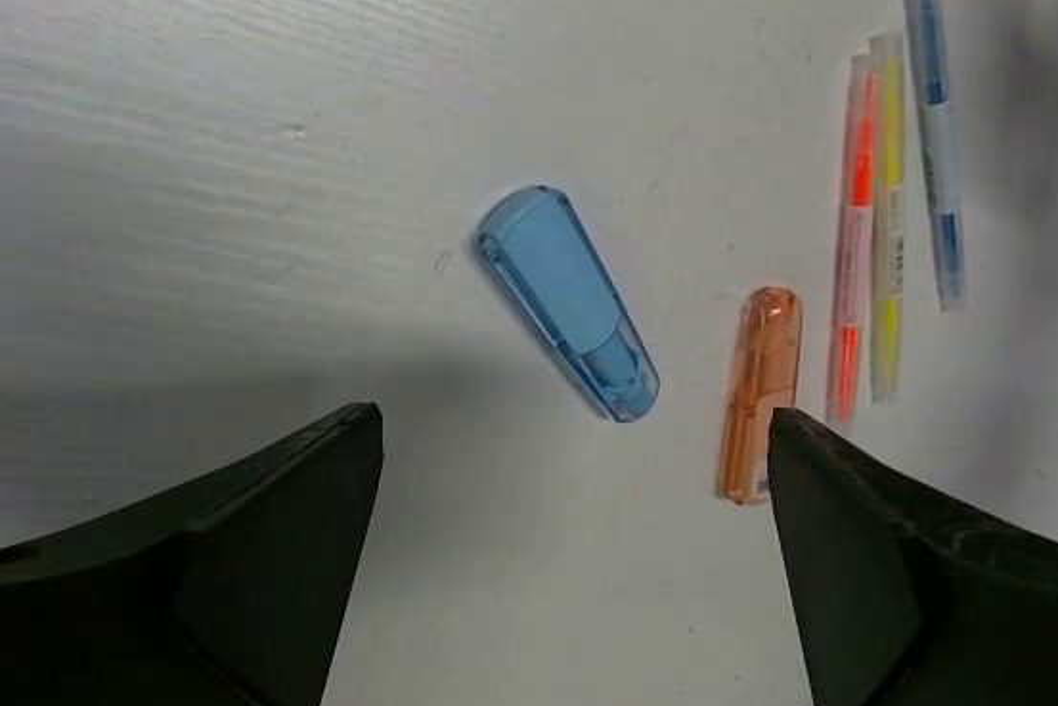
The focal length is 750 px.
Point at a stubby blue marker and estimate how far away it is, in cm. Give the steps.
Location: (569, 303)
Endpoints: (532, 329), (613, 285)
Apparent span = sqrt((613 - 532)^2 + (329 - 285)^2) = 92 px
Actual span ≈ 2.6 cm
Depth = focal length * actual span / apparent span = 750 * 2.6 / 92 = 21.2 cm
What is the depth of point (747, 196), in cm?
25.1
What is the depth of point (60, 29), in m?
0.141
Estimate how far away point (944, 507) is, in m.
0.092
